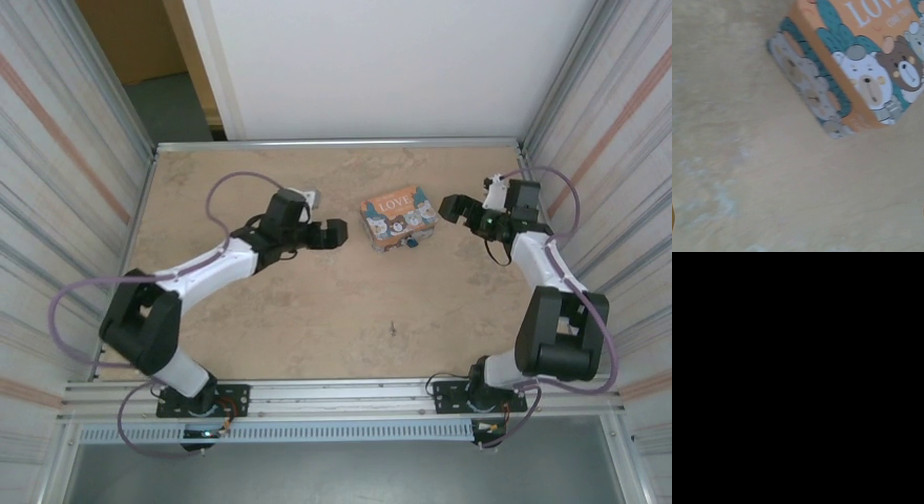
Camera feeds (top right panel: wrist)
Need depth of the tin at (865,49) from the camera. In cm, please. The tin at (865,49) sits about 22.8cm away.
What horizontal-and-vertical displacement aligns the gripper with the tin at (865,49)? In cm, please. Needs 5.6cm to the right and 1.3cm up to point at the tin at (865,49).
